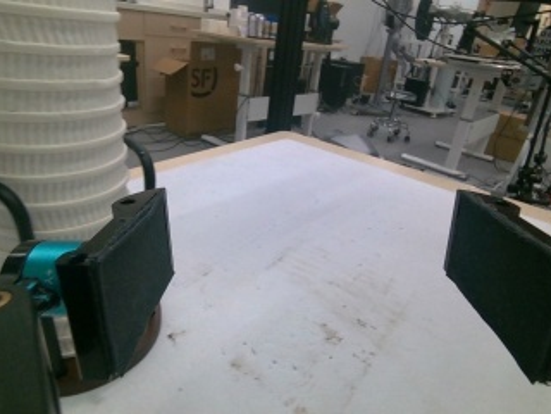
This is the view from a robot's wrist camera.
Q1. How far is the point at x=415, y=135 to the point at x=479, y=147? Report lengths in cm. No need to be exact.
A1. About 61 cm.

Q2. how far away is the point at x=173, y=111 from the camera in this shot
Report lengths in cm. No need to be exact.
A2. About 262 cm.

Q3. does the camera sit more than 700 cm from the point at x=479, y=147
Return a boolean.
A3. False

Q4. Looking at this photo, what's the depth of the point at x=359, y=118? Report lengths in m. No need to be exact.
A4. About 3.98 m.

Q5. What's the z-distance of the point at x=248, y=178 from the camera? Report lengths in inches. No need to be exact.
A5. About 21 in.

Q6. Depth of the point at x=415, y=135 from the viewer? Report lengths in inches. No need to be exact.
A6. About 140 in.

